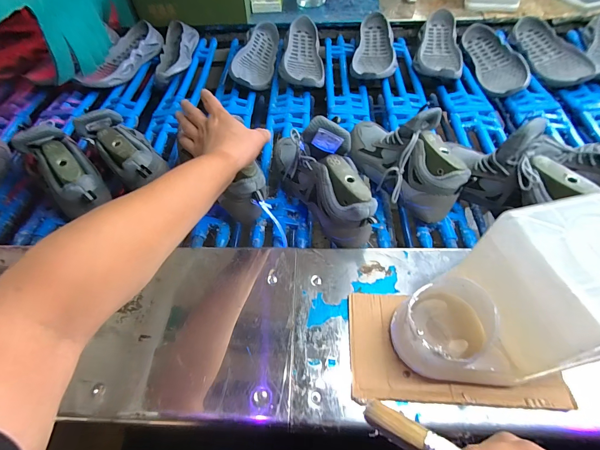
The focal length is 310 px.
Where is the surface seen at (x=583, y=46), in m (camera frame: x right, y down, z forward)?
(0.771, -0.484, 0.841)

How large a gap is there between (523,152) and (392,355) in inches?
13.94

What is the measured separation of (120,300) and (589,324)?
15.48 inches

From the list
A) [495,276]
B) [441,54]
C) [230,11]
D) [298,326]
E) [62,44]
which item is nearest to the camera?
[495,276]

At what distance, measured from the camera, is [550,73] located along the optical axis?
2.568 feet

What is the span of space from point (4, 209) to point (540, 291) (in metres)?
0.836

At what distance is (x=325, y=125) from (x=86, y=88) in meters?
0.710

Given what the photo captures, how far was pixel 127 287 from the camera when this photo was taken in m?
0.278

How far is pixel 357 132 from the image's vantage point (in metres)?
0.614

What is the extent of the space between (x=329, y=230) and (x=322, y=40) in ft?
2.363

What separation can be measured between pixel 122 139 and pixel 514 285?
58.4 centimetres

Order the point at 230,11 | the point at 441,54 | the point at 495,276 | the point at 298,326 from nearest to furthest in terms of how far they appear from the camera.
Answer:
the point at 495,276, the point at 298,326, the point at 441,54, the point at 230,11

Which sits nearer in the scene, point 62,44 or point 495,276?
point 495,276

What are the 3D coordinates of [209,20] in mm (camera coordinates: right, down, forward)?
(-276, -618, 938)

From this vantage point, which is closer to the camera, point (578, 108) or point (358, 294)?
point (358, 294)

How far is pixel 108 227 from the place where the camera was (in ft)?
0.881

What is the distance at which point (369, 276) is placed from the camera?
0.445 meters

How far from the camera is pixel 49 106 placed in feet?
2.580

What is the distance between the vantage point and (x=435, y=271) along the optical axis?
0.448 meters

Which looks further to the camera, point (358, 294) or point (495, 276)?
point (358, 294)

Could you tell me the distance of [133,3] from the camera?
86.4 centimetres

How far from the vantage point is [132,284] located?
28.3 cm

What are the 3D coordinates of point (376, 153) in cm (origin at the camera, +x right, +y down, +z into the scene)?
(14.1, -13.1, 57.0)
